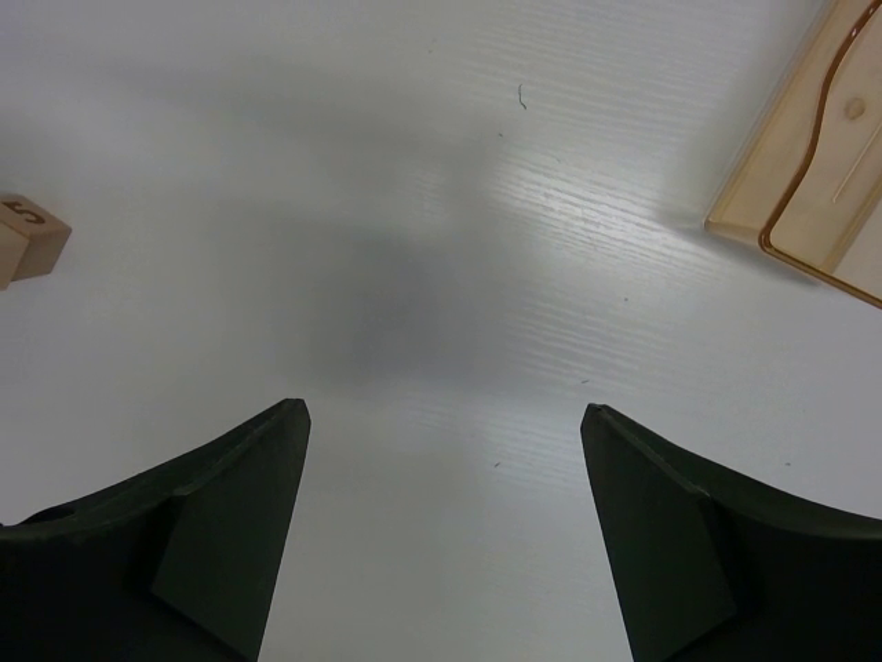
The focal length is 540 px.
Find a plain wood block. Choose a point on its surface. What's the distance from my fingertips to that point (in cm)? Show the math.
Where the fingertips would meet: pixel (440, 416), depth ≈ 14.9 cm
Plain wood block: pixel (47, 233), depth ≈ 26.4 cm
Ahead = object depth - fingertip depth = 26.4 - 14.9 = 11.5 cm
Right of the fingertips ≈ -19.6 cm
Down from the fingertips ≈ -7.3 cm
Distance = √(ahead² + right² + down²) = √(11.5² + (-19.6)² + (-7.3)²) = 23.9 cm
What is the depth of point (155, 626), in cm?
7.3
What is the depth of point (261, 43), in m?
0.25
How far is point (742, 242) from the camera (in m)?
0.27
